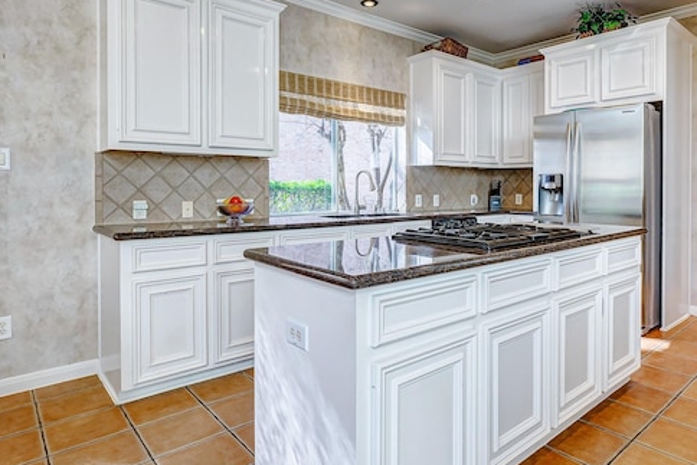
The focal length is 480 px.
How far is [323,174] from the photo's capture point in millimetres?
4171

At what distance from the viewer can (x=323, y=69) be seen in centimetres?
396

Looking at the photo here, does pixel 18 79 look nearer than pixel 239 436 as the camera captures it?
No

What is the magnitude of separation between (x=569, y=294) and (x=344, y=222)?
69.4 inches

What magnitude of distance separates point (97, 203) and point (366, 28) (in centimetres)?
267

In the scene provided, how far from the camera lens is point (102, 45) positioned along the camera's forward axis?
2.85 metres

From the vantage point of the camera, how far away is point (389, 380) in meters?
1.37

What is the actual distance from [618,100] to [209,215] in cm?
331

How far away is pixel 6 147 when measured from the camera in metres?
2.74

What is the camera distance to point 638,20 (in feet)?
13.1

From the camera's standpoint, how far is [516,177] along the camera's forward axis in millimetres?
5270

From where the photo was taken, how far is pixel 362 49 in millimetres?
4219

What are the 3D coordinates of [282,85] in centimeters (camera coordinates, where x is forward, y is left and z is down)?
(370, 50, -114)

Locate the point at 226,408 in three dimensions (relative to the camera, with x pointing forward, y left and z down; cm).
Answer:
(259, 62, 90)

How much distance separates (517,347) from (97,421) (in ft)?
6.69

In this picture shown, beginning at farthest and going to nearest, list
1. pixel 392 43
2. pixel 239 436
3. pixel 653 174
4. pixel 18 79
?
1. pixel 392 43
2. pixel 653 174
3. pixel 18 79
4. pixel 239 436

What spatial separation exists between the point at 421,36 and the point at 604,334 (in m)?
3.46

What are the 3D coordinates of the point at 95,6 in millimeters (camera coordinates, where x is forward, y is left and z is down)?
(2924, 1493, -1352)

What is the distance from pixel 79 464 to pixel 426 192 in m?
3.55

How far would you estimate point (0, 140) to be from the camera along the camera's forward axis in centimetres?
272

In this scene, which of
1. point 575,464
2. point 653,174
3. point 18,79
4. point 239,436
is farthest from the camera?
point 653,174

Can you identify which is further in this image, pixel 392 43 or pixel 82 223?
pixel 392 43
